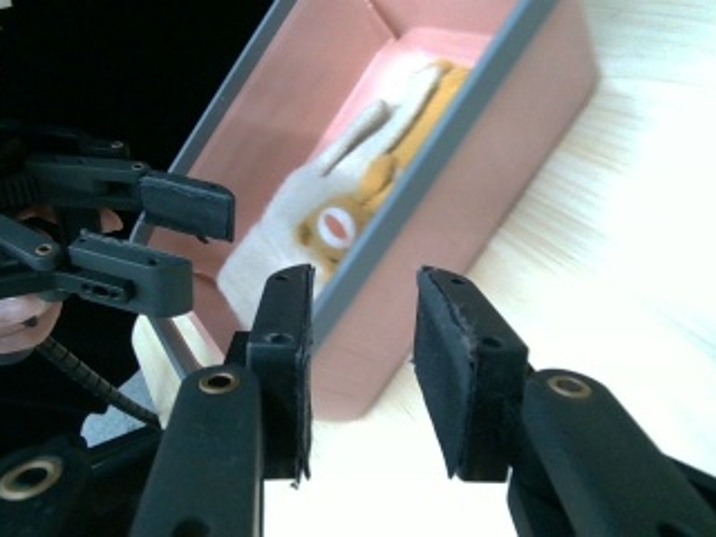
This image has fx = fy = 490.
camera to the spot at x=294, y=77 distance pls Its depth is about 343 mm.
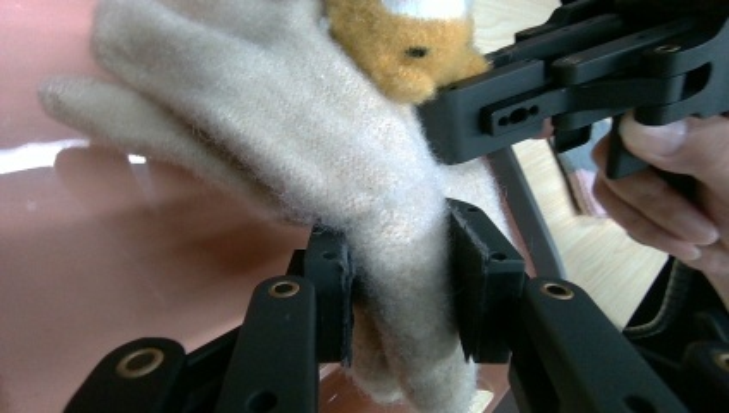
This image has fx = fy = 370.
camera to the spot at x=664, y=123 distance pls Its depth is about 106 mm.
